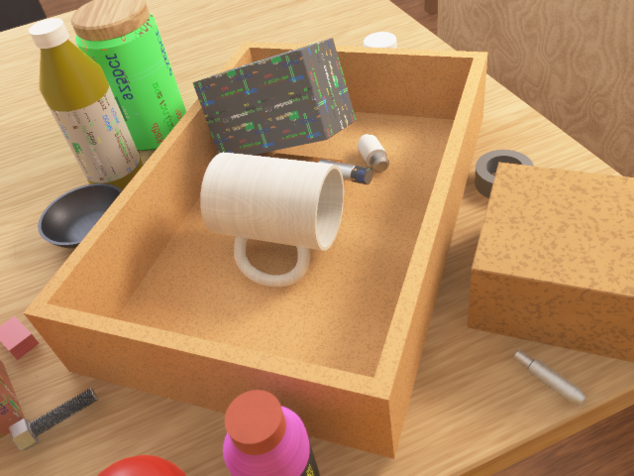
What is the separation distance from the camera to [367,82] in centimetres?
62.7

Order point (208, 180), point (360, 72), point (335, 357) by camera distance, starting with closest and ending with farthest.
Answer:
point (335, 357) < point (208, 180) < point (360, 72)

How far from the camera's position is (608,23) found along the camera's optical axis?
836 millimetres

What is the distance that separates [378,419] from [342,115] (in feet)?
0.971

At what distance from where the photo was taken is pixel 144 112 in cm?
62.6

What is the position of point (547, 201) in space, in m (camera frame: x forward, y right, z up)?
(0.432, 0.167, 0.026)

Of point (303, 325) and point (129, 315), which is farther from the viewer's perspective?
point (129, 315)

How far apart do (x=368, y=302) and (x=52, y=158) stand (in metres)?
0.425

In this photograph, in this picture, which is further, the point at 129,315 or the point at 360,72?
the point at 360,72

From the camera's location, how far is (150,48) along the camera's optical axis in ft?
1.949

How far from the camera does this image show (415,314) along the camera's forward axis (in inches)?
14.94

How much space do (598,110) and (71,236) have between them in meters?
0.776

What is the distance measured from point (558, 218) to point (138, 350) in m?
0.302

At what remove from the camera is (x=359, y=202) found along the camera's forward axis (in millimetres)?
554

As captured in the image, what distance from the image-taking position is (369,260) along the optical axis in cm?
50.3

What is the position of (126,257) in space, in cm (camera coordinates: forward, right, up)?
(49.6, -15.8, -1.6)

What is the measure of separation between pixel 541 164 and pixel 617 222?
6.45 inches

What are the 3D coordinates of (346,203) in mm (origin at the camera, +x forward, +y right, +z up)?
(556, 27, 32)

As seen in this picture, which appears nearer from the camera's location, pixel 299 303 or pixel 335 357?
pixel 335 357

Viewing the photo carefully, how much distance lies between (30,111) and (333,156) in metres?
0.420

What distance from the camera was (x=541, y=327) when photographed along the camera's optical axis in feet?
1.364

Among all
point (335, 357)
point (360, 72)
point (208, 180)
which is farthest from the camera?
point (360, 72)

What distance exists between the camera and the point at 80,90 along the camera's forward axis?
1.771ft
